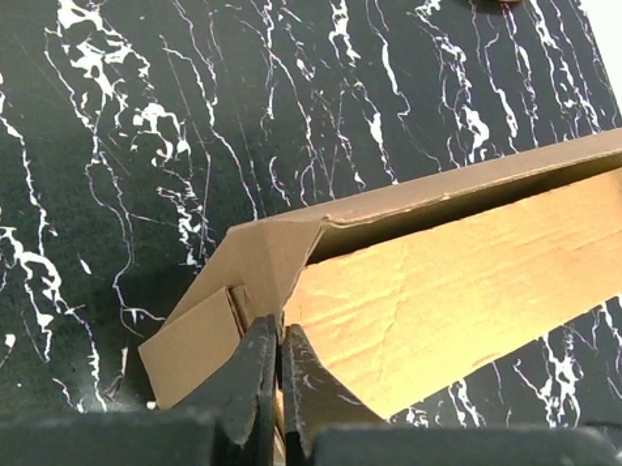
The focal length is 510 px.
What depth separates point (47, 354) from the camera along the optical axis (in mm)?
285

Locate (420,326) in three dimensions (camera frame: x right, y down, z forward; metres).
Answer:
(0.041, 0.035, 0.191)

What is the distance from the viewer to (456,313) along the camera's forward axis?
7.91 inches

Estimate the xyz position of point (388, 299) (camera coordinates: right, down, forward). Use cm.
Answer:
(2.8, 2.4, 18.5)

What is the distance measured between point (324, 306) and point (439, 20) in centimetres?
44.3

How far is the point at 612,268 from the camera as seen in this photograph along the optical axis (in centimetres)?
25.6

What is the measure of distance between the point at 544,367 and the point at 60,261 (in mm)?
428

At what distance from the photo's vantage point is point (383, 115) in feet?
1.500

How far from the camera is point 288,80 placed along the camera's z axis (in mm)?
416

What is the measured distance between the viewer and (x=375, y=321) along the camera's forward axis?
0.589 ft

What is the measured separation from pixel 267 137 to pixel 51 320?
0.201 meters

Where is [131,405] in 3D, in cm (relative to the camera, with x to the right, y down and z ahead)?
(-11.0, 10.6, 30.0)

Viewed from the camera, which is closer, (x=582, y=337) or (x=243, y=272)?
(x=243, y=272)

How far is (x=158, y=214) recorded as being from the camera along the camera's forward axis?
1.108ft

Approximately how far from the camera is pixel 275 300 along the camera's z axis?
5.54 inches

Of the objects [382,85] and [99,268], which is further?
[382,85]

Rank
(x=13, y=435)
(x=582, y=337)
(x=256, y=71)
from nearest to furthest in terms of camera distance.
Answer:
(x=13, y=435), (x=256, y=71), (x=582, y=337)

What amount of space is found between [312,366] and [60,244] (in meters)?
0.252

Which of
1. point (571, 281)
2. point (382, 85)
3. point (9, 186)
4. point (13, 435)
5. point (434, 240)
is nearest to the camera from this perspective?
point (13, 435)

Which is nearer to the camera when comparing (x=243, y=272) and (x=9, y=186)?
(x=243, y=272)

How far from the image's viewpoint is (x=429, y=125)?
48.1 cm

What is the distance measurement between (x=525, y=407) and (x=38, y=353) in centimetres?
40.4

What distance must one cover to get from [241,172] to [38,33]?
6.24 inches
